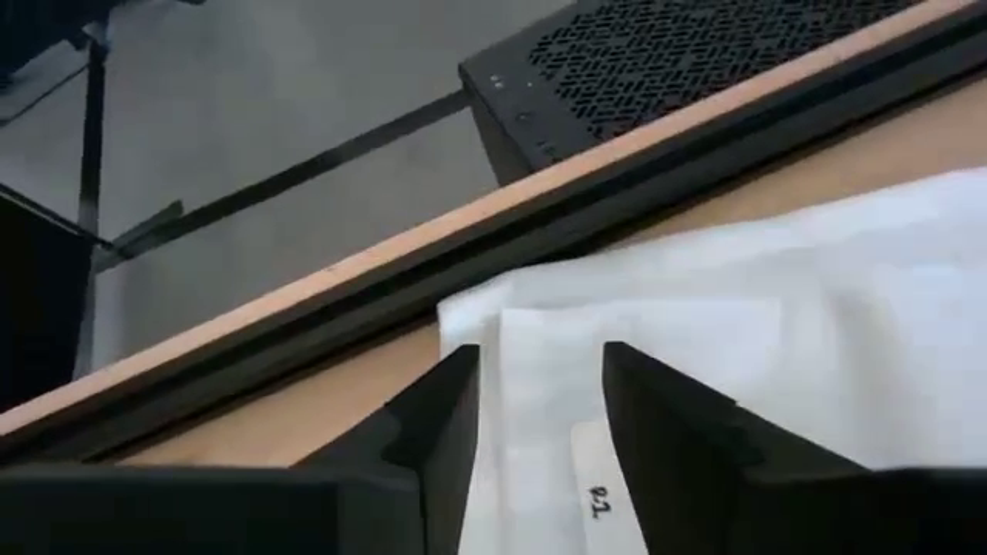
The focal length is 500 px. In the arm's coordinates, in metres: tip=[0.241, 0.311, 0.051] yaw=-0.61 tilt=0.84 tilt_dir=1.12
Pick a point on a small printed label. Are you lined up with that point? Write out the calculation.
Small printed label: pixel (611, 529)
Where the gripper would land, going straight down: (562, 423)
Gap right in the picture ≈ 0.013 m
Gap up in the picture ≈ -0.030 m
Picture right, in the arm's axes = (cos(yaw), sin(yaw)) = (cos(-0.61), sin(-0.61)) = (0.820, -0.573)
Picture up, in the arm's axes = (-sin(yaw), cos(yaw)) = (0.573, 0.820)
Move = gap right × picture right + gap up × picture up = 0.013 × (0.820, -0.573) + (-0.030) × (0.573, 0.820) = (-0.007, -0.032) m
Target = tip + move = (0.241, 0.311) + (-0.007, -0.032) = (0.234, 0.279) m
Length of the move = √((-0.007)² + (-0.032)²) = 0.033 m
Lined up (within 0.02 m)? 0.033 ≥ 0.02, so no
